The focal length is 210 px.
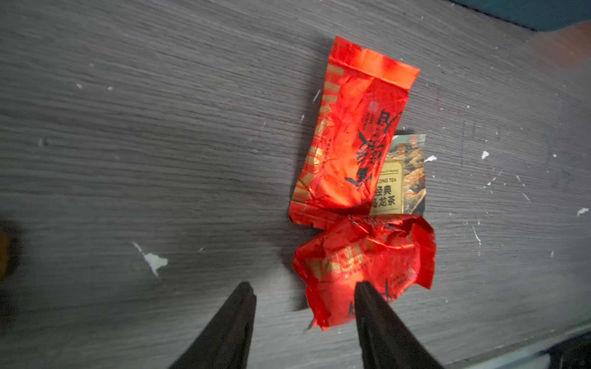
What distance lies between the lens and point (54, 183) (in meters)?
0.09

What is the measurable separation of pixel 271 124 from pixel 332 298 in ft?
0.32

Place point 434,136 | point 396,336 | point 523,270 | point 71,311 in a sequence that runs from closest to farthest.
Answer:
point 396,336 → point 71,311 → point 434,136 → point 523,270

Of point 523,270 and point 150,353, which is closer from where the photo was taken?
point 150,353

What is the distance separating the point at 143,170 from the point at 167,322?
77 millimetres

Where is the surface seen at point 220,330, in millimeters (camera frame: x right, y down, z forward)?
(-25, 46, 66)

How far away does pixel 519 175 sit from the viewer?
0.732ft

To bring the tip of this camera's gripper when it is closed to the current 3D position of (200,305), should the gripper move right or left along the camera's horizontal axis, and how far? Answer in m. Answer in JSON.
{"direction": "left", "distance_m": 0.055}

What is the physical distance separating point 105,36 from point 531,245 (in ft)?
1.34

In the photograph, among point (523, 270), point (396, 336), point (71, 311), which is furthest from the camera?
point (523, 270)

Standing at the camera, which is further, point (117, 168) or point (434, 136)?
point (434, 136)

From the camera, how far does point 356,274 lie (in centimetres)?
11.4

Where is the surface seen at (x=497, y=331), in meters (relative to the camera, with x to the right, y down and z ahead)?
(0.211, 0.153, 0.220)

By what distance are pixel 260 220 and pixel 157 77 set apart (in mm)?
88

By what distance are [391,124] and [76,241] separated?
0.568ft

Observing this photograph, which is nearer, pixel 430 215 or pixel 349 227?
pixel 349 227

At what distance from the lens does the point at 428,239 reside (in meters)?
0.13

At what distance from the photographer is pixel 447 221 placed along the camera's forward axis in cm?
18.5

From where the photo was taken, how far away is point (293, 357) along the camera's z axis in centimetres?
13.7

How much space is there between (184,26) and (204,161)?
0.215 feet

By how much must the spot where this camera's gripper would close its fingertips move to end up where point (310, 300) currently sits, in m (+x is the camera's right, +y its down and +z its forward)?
(0.006, 0.014, 0.021)

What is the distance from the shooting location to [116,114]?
99 mm

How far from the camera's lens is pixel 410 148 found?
0.509 feet

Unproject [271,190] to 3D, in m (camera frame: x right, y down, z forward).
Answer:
(-0.017, 0.007, 0.127)

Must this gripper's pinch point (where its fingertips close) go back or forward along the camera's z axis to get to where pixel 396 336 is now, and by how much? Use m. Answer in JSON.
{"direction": "back", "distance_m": 0.032}

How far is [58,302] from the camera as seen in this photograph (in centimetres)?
9.4

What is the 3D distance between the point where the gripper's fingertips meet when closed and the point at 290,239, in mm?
41
